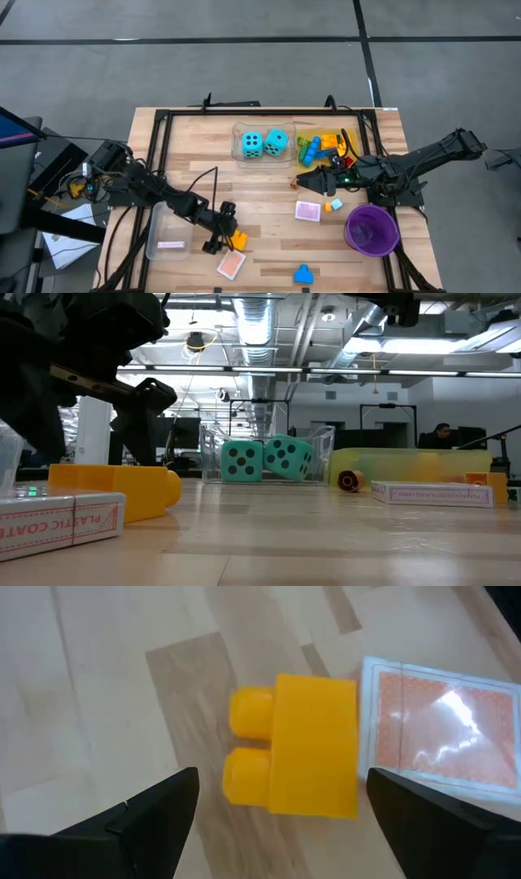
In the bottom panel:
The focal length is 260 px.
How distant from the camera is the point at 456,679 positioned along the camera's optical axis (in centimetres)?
15.0

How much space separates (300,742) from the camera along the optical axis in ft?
0.39

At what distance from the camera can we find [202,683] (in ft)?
0.51

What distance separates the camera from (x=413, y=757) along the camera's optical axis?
14.2cm

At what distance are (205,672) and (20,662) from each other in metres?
0.11

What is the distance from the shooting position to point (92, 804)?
0.443 feet

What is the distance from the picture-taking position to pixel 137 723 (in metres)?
0.15

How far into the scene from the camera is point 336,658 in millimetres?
166

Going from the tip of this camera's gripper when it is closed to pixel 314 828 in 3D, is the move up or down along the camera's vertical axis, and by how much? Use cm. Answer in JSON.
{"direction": "down", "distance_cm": 3.0}

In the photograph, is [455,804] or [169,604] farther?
[169,604]

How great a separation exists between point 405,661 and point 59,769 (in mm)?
212

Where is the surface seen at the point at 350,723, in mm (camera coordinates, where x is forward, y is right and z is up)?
(124, 42, 6)

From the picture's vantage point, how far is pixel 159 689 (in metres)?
0.15

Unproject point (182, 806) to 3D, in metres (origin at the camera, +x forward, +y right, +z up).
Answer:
(0.089, -0.027, -0.024)

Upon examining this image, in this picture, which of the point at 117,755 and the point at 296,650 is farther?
the point at 296,650

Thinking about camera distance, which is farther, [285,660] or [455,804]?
[285,660]

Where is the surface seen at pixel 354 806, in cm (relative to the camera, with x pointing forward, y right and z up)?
(11.7, 4.1, -3.2)

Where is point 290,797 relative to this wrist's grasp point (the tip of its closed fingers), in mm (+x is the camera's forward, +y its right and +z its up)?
(6, 2, -8)

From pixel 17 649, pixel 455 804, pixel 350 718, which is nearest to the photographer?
pixel 455 804

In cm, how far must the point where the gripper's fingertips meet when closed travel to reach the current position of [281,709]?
3.4

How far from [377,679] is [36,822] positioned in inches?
7.58

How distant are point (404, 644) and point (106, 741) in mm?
192

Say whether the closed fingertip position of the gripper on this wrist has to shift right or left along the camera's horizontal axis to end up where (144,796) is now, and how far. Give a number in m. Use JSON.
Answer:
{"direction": "left", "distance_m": 0.045}

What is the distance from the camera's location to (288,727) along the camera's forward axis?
4.78 inches

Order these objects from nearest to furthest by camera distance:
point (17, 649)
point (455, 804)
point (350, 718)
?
point (455, 804)
point (350, 718)
point (17, 649)

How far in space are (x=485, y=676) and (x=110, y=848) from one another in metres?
0.22

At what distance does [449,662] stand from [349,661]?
68 mm
